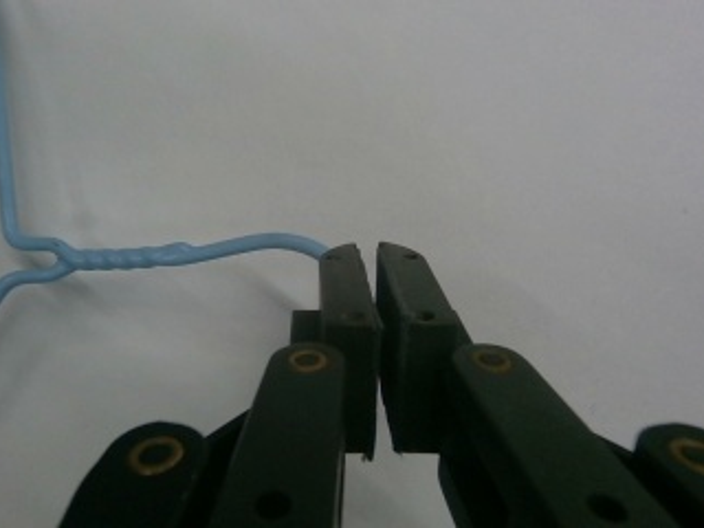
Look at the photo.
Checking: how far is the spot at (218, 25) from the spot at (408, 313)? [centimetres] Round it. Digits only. 16
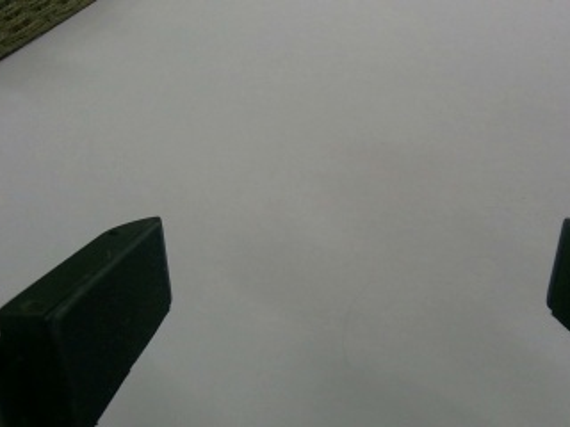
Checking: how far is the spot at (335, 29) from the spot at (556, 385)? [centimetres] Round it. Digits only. 29
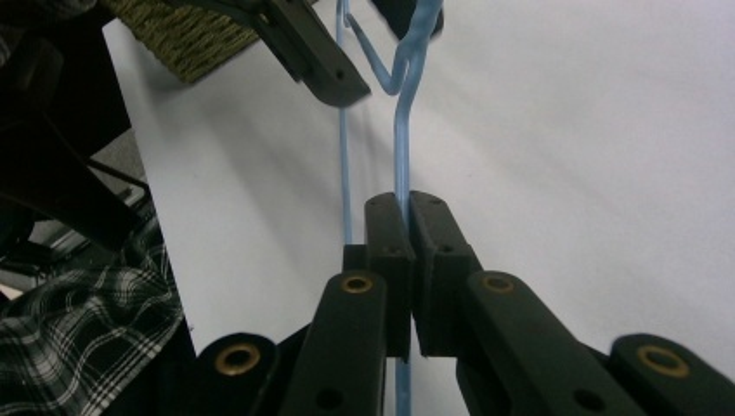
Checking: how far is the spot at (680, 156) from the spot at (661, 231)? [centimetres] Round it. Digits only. 4
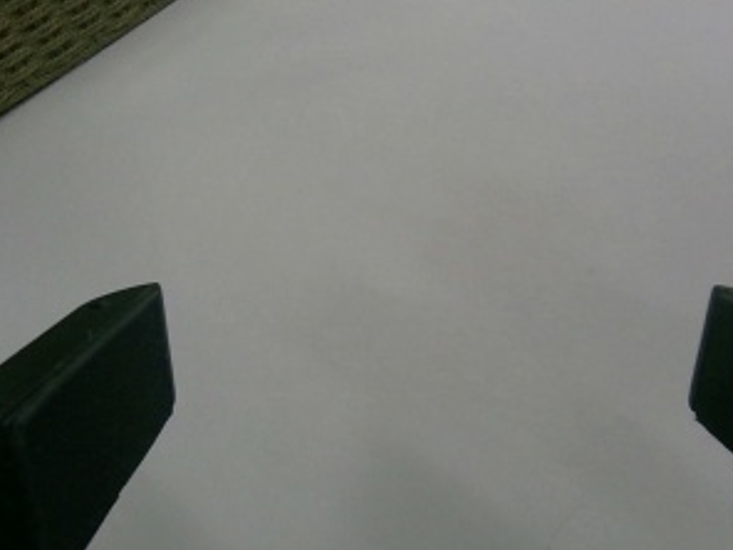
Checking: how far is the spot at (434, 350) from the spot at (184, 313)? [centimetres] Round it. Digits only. 12
